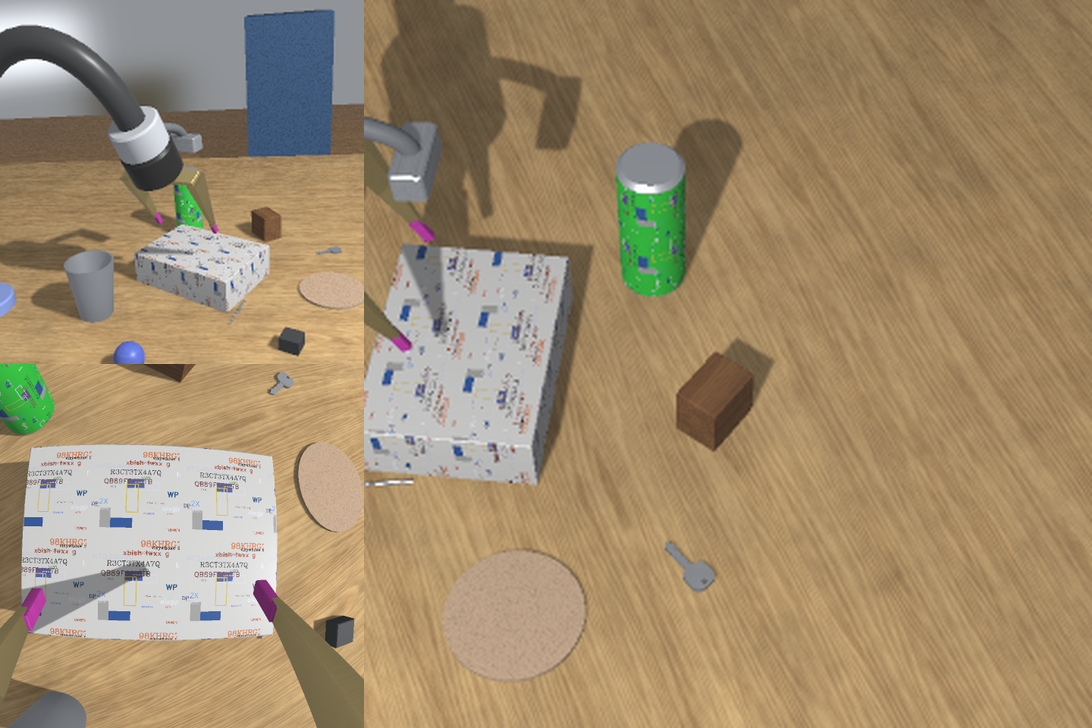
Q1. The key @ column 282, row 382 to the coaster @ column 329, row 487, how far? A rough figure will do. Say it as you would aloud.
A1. thirteen centimetres

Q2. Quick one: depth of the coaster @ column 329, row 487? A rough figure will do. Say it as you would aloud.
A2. twenty-five centimetres

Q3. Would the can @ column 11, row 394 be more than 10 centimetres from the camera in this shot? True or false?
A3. true

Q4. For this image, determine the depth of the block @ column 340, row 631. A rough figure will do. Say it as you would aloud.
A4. twenty-three centimetres

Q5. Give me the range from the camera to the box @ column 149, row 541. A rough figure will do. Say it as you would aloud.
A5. seventeen centimetres

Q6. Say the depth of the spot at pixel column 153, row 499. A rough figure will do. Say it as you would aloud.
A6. seventeen centimetres

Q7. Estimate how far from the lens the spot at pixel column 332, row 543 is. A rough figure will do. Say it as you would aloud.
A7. twenty-five centimetres

